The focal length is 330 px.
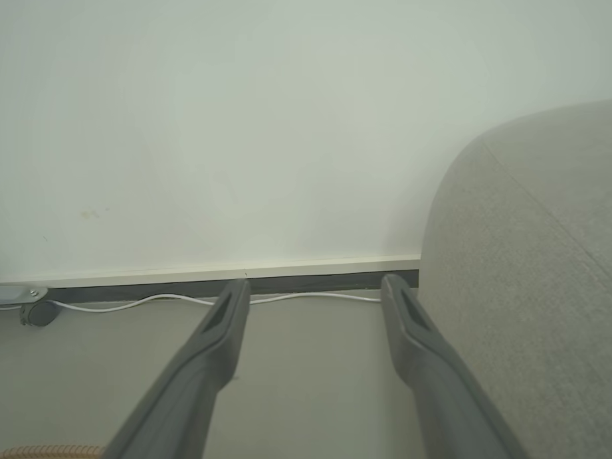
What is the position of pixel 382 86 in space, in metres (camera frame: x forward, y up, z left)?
(0.430, 0.181, -0.097)

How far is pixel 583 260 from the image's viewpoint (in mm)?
143

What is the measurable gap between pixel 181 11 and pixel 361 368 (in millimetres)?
523

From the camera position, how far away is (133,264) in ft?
2.16

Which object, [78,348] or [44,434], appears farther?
[78,348]

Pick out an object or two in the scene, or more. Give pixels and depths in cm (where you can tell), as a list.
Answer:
- grey seat (583, 291): 13.5 cm
- white cable (167, 296)

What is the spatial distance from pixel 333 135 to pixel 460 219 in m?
0.26

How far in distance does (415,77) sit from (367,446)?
0.46 m

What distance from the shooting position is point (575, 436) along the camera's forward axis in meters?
0.11

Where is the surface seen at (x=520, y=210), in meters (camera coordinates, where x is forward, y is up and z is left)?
(0.195, 0.011, -0.128)

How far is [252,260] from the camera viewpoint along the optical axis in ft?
2.03

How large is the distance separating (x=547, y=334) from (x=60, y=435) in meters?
0.62

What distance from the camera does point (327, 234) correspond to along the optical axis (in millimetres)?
568

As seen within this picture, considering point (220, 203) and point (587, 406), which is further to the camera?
point (220, 203)

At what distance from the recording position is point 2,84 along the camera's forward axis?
0.48m

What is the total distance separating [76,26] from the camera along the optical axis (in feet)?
1.41

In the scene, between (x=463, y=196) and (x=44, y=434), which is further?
(x=44, y=434)

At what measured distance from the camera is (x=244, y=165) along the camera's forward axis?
0.51m
